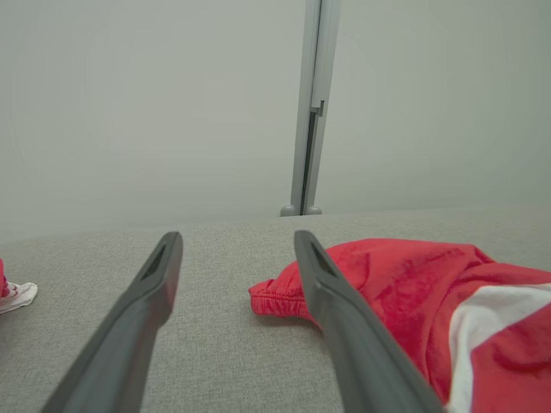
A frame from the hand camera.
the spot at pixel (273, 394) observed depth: 7 inches
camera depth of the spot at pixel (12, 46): 19 inches
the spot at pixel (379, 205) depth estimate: 32 inches
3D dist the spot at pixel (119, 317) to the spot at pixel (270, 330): 7 inches
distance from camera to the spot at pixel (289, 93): 26 inches
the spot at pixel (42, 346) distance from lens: 8 inches
